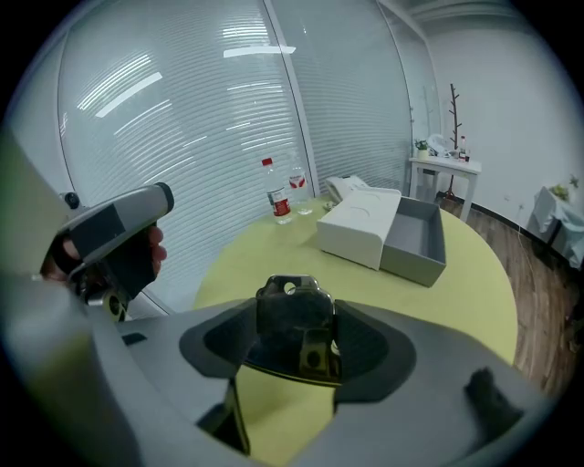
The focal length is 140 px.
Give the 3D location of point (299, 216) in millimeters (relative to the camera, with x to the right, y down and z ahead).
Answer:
(17, -62, 534)

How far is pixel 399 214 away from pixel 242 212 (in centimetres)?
60.9

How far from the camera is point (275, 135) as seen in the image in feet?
1.699

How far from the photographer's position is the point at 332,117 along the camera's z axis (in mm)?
562

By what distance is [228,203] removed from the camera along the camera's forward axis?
0.555 m

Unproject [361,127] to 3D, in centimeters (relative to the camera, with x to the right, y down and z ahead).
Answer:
(39.1, -62.2, 64.9)

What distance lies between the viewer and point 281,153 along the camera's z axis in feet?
1.853

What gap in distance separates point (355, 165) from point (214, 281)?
2.918 feet

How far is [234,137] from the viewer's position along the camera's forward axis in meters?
0.455

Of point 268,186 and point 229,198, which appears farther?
point 229,198

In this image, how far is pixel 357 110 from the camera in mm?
591

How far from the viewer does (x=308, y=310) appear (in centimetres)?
8.2

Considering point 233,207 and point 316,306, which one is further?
point 233,207

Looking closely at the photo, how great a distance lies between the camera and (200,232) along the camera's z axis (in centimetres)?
54.3

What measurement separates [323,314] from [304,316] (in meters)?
0.013

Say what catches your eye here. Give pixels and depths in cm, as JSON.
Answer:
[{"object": "box", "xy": [359, 223], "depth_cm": 26.1}]

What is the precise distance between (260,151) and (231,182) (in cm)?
18.0

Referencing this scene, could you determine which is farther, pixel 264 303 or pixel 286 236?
pixel 286 236
